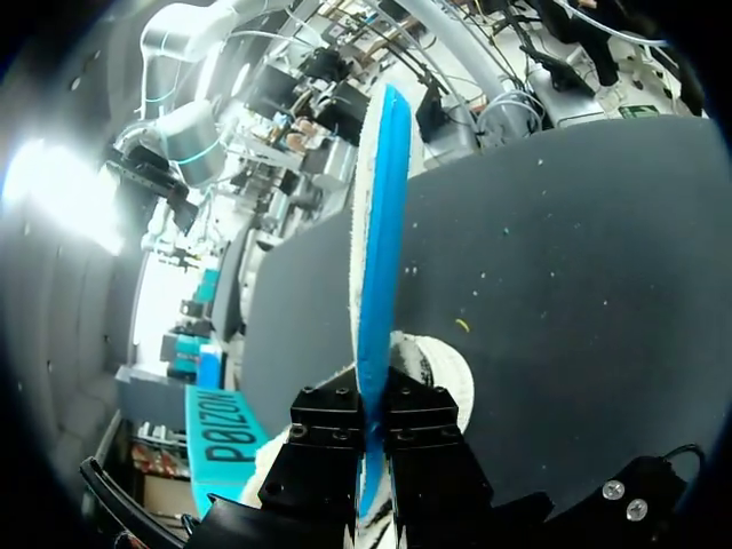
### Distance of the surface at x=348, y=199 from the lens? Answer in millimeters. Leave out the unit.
1867

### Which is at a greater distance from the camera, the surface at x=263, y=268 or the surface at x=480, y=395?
surface at x=263, y=268

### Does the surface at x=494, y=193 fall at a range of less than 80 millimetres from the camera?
Nope

